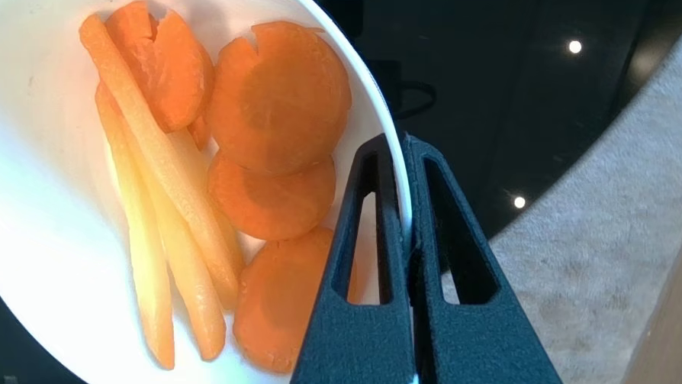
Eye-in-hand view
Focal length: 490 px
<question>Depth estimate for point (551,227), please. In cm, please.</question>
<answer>about 76.0 cm</answer>
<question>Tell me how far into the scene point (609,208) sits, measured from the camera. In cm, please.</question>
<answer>about 75.0 cm</answer>
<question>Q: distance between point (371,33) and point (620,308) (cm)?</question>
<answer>about 77.8 cm</answer>
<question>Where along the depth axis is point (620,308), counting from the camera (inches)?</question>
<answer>about 32.1 in</answer>
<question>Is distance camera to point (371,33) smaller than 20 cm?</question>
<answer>no</answer>
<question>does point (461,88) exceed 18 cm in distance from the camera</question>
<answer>yes</answer>
